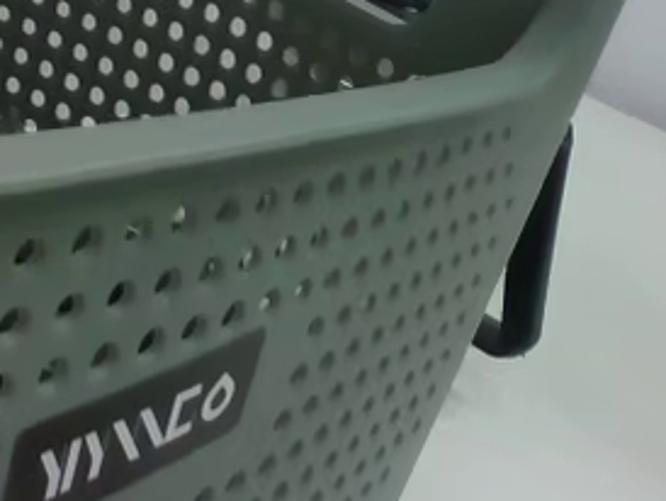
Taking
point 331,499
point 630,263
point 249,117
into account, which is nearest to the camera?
point 249,117

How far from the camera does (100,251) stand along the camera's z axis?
0.200 meters

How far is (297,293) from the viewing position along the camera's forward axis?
25.7cm

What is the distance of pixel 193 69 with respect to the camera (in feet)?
1.437

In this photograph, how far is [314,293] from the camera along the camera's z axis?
0.259 m

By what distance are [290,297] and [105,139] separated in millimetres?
73

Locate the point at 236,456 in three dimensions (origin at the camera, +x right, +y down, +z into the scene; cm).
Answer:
(-1.7, 3.7, 26.5)

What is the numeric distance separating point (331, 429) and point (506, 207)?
0.069 meters

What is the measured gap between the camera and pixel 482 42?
38.4 cm

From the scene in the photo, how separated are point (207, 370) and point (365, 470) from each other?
106 mm

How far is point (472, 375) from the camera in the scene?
0.524 meters

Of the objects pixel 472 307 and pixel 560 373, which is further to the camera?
pixel 560 373

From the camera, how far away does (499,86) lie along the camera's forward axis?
0.270 meters

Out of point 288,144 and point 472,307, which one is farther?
point 472,307

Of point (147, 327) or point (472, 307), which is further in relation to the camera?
point (472, 307)

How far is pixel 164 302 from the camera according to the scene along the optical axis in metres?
0.219

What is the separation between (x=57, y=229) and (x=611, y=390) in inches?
15.35

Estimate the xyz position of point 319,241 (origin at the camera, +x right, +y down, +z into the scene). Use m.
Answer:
(-0.002, -0.001, 0.251)

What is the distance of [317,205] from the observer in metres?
0.243

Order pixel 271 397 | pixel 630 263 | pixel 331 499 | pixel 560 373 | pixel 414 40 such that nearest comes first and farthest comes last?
pixel 271 397 < pixel 331 499 < pixel 414 40 < pixel 560 373 < pixel 630 263

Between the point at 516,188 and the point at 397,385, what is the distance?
51 millimetres

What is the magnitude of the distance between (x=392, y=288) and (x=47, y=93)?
20.6 centimetres

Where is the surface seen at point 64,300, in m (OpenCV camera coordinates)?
(-0.036, 0.007, 0.199)
